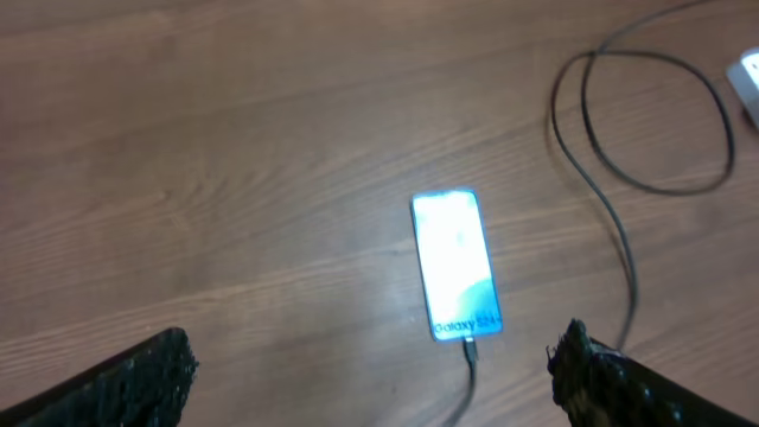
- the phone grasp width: 74 mm
